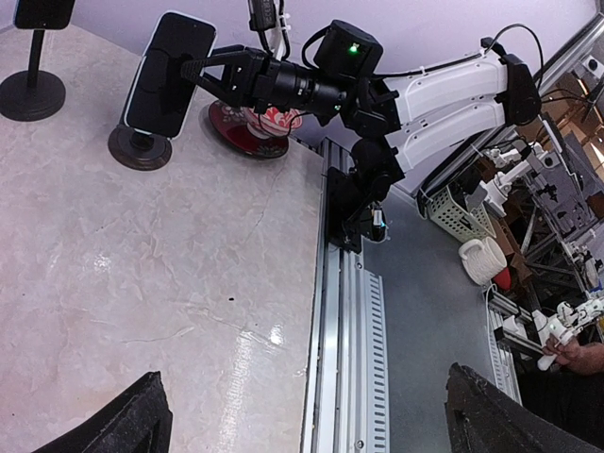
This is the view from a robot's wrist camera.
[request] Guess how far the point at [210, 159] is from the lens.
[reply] 486 mm
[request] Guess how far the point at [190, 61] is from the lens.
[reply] 327 mm
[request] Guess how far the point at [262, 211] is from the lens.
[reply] 483 mm
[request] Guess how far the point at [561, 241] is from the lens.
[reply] 2678 mm
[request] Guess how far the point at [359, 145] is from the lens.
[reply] 524 mm
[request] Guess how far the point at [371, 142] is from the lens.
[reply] 509 mm
